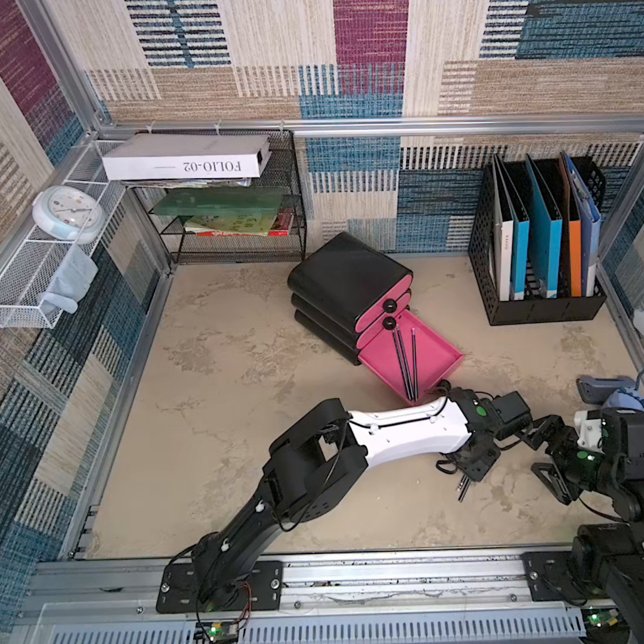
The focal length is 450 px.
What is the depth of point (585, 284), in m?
1.001
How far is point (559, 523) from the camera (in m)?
0.813
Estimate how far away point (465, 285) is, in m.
1.173
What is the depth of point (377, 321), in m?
0.952
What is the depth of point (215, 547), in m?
0.633
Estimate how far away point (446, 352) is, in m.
1.016
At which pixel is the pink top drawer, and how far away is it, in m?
(389, 297), 0.924 m
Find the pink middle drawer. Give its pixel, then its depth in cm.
(374, 328), 94.9 cm
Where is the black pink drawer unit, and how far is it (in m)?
(359, 311), 0.884 m
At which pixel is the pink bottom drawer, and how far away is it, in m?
(436, 355), 1.019 m
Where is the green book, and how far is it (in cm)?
(183, 204), 100.0 cm
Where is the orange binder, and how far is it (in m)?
(570, 242), 0.919 m
